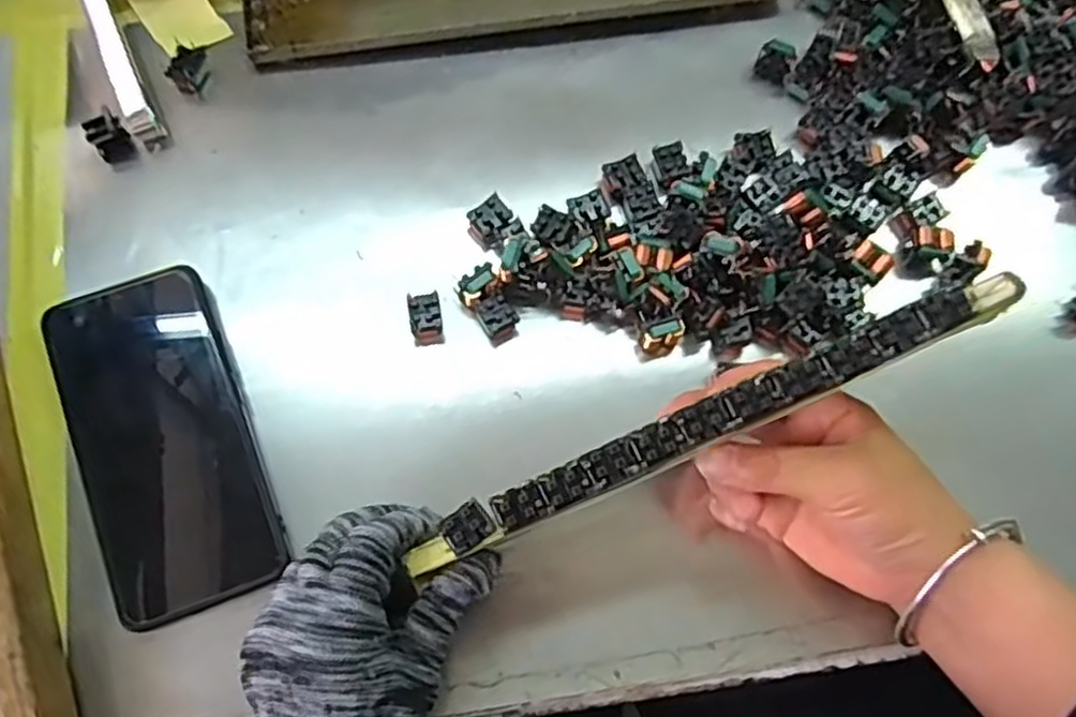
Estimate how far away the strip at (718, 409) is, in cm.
30.3
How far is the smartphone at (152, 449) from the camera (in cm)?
35.9
